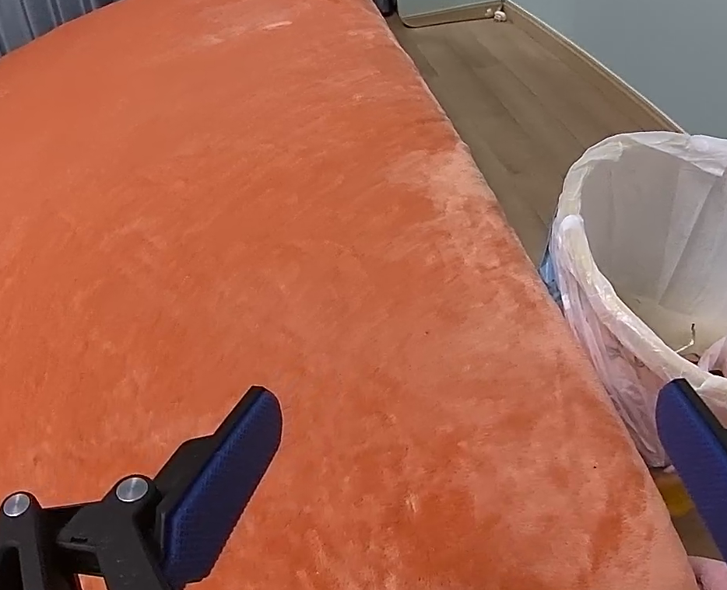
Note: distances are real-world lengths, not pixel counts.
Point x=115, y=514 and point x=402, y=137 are 0.389 metres apart.
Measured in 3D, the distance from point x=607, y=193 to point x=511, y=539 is 0.261 metres.
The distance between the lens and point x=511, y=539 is 0.190 metres.
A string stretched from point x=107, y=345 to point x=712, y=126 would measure 1.247 metres.
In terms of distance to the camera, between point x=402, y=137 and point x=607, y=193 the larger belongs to point x=402, y=137.
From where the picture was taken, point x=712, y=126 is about 0.878 metres away.
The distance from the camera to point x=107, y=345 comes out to 0.309 metres.
